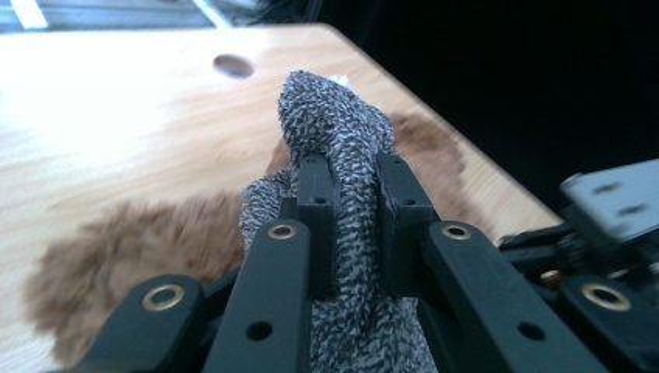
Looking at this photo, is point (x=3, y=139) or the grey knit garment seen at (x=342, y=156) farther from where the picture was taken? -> point (x=3, y=139)
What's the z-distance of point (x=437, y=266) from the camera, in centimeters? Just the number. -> 7.0
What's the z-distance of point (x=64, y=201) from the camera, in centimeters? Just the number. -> 23.4
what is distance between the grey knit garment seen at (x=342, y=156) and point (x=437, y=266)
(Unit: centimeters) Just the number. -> 4.6
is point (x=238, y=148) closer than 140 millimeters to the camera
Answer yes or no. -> no
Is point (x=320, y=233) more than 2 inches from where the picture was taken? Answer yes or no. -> yes
